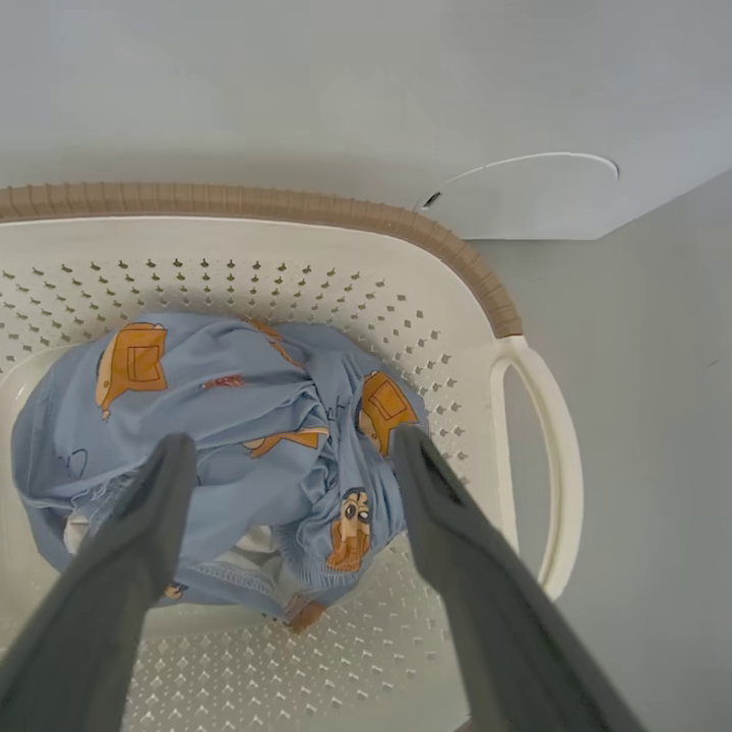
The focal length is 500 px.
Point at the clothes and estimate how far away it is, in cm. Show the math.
Pixel: (229, 397)
Opposite edges: (186, 603), (241, 319)
Apparent span = √((241 - 186)² + (603 - 319)²) = 289 px
Physical span ≈ 15.7 cm
Distance from the camera = focal length × physical span / apparent span = 500 × 15.7 / 289 = 27.2 cm
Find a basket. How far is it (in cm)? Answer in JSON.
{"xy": [117, 198], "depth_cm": 19.6}
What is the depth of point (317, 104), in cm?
19.0
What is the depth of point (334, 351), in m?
0.27
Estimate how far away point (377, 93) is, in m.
0.19
